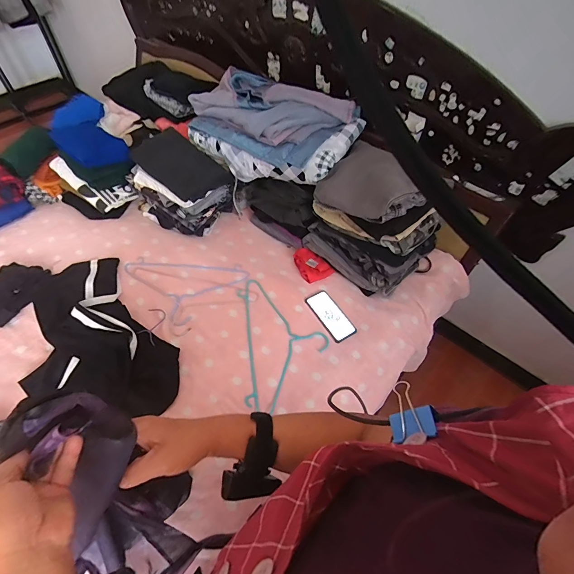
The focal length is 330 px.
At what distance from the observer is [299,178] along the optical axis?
0.978 m

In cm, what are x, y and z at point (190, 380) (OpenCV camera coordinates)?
(-24.8, 24.0, 86.2)

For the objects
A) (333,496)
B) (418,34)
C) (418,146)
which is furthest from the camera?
(418,146)

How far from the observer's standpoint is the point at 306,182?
0.983 metres

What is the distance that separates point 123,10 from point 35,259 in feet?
4.587

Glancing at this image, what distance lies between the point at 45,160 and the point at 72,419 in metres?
1.248

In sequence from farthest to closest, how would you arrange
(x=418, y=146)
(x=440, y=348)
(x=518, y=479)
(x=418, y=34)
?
(x=440, y=348), (x=418, y=146), (x=418, y=34), (x=518, y=479)

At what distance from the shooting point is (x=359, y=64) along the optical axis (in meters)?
1.084

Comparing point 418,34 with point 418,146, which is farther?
point 418,146

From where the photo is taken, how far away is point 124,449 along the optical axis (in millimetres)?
332

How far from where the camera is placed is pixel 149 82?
1.280 meters

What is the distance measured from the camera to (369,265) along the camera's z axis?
0.973 meters

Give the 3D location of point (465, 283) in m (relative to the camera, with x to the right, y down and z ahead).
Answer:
(0.562, -0.011, 1.052)

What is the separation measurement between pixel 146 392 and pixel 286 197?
69.6 centimetres

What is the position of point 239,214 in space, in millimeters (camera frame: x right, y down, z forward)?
(-176, -267, 1231)

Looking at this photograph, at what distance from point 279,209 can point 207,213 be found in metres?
0.241

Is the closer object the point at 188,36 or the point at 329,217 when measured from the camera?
the point at 329,217

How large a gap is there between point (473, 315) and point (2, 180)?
1772 millimetres

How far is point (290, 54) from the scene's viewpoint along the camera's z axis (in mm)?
1213

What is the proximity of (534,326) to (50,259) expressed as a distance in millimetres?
1697

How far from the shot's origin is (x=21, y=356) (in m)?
0.875

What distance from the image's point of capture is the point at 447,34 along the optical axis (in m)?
0.889

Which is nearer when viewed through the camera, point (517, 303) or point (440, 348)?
point (517, 303)
